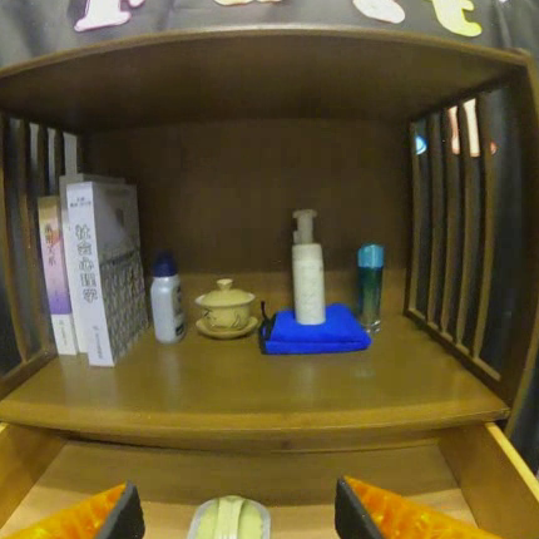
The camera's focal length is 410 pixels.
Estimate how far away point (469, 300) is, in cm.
43.6
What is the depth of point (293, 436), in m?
0.340
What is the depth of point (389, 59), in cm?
29.1
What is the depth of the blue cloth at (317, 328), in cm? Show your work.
True span ~ 12.1 cm
Edges: (270, 332), (360, 326)
Span in pixels = sqrt((360 - 270)**2 + (332 - 326)**2) = 90 px
Depth = focal length * true span / span in pixels = 410 * 12.1 / 90 = 55.1 cm
